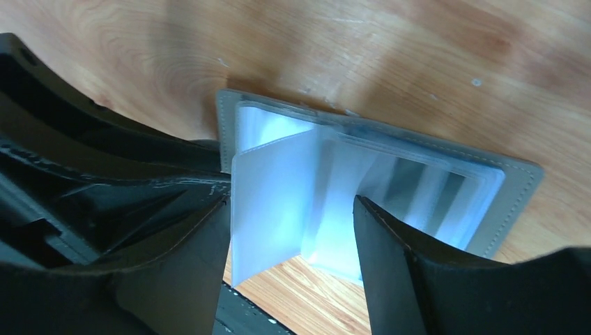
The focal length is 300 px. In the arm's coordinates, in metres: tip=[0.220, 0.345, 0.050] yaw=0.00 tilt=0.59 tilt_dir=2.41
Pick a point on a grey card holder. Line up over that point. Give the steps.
Grey card holder: pixel (318, 157)
Where the gripper would land: (292, 189)
Gap right in the picture ≈ 0.009 m
Gap up in the picture ≈ 0.014 m
Picture right, in the arm's axes = (cos(yaw), sin(yaw)) = (cos(0.00), sin(0.00)) = (1.000, 0.000)
Picture up, in the arm's axes = (-sin(yaw), cos(yaw)) = (0.000, 1.000)
Move = gap right × picture right + gap up × picture up = 0.009 × (1.000, 0.000) + 0.014 × (0.000, 1.000) = (0.009, 0.014) m
Goal = tip + move = (0.220, 0.345) + (0.009, 0.014) = (0.229, 0.359) m
Distance to move = √(0.009² + 0.014²) = 0.017 m
Lined up to begin with (within 0.02 m)? 0.017 < 0.02, so yes
